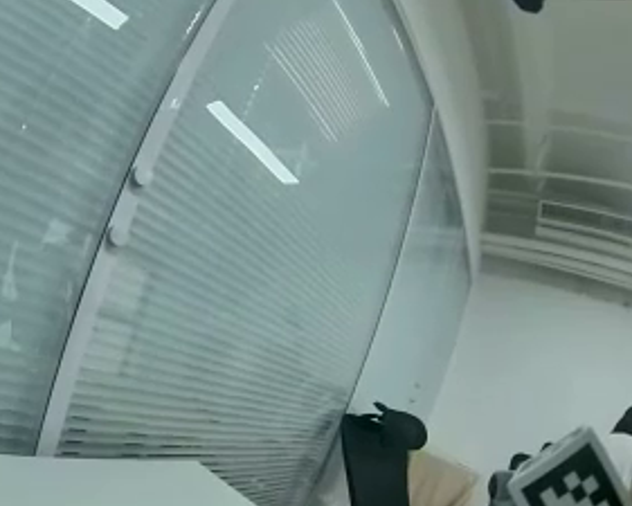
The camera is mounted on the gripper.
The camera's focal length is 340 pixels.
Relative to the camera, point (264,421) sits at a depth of 0.80 m.
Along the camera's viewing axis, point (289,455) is 0.94 m out.
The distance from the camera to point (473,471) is 2.28 m.
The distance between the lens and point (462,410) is 3.04 m.
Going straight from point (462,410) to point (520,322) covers 1.05 m.
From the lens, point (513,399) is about 2.98 m away.
